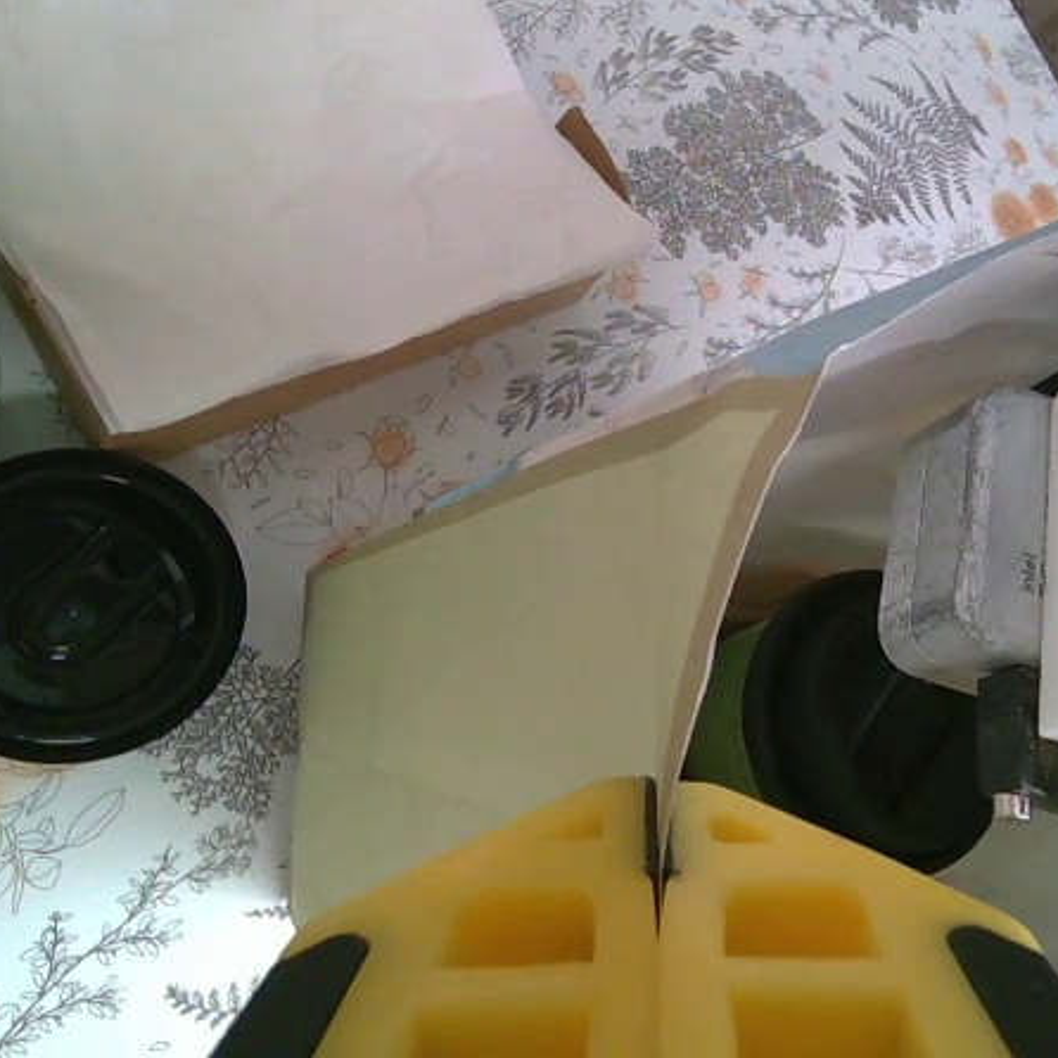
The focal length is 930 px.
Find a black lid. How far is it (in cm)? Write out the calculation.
Position in the image: (65, 596)
Endpoints: (64, 451), (64, 760)
Apparent span = 760 - 451 = 309 px
True span ≈ 9.0 cm
Distance = focal length · true span / apparent span = 930 · 9.0 / 309 = 27.1 cm
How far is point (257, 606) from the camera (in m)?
0.319
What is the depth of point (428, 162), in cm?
34.3
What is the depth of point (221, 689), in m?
0.307
